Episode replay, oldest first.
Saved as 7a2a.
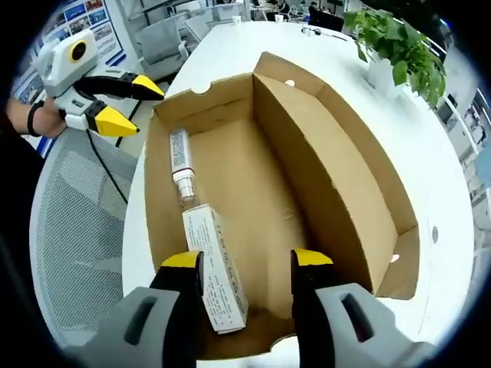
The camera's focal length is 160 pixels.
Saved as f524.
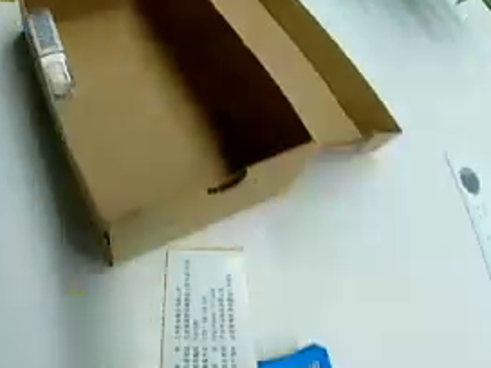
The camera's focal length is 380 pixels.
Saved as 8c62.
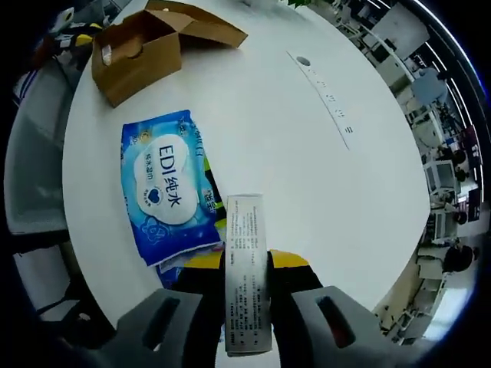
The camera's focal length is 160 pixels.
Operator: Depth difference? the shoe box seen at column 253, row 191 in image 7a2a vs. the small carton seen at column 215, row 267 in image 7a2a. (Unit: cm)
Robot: About 9.5 centimeters.
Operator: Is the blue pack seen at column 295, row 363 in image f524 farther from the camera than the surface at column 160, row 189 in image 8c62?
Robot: Yes.
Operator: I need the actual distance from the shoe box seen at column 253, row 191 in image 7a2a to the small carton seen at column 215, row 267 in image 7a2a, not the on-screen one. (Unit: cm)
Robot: About 11.6 centimeters.
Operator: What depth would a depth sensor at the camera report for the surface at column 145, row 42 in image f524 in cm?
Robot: About 38.1 centimeters.
